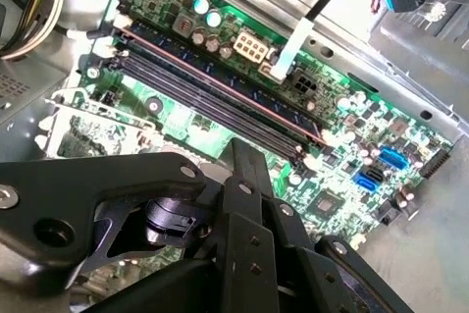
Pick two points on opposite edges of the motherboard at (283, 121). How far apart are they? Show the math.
True size: about 24.1 cm
Opposite edges: (93, 50), (430, 176)
Apparent size = sqrt((430 - 93)^2 + (176 - 50)^2) = 360 px
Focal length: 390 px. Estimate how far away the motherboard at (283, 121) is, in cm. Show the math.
Depth = focal length * true size / apparent size = 390 * 24.1 / 360 = 26.1 cm
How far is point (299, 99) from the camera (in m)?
0.255
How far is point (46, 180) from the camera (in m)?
0.080
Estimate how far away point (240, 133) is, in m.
0.263
